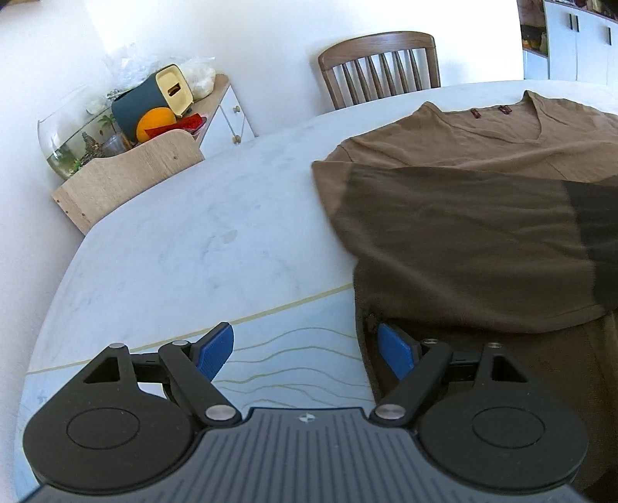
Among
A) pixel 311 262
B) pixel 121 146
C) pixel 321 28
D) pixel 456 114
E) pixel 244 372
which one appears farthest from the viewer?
pixel 321 28

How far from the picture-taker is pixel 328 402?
0.456 feet

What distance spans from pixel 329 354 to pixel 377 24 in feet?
3.428

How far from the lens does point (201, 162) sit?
410 mm

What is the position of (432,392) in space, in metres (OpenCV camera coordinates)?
(0.034, 0.037, 0.068)

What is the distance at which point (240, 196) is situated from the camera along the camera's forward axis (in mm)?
300

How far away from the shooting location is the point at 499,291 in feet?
0.471

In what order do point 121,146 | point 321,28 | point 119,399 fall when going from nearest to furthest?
point 119,399, point 121,146, point 321,28

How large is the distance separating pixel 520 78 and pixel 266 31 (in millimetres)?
1108

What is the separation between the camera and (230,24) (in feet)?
2.218

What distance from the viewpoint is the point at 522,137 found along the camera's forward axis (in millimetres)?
229

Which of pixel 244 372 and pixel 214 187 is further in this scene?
pixel 214 187

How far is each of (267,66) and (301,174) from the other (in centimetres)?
76.2

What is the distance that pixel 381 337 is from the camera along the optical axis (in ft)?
0.431

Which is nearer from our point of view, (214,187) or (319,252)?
(319,252)

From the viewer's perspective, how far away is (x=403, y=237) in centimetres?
19.2

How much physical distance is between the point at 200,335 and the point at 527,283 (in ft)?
0.731

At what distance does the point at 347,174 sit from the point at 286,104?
80.7 cm

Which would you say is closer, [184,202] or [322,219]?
[322,219]

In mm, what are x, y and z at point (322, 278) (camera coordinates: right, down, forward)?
(10, 14, 196)

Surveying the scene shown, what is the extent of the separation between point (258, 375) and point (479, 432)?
0.450 ft

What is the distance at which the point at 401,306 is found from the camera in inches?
6.27

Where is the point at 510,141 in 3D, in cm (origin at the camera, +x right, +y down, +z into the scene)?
(21.0, -12.1, 22.9)
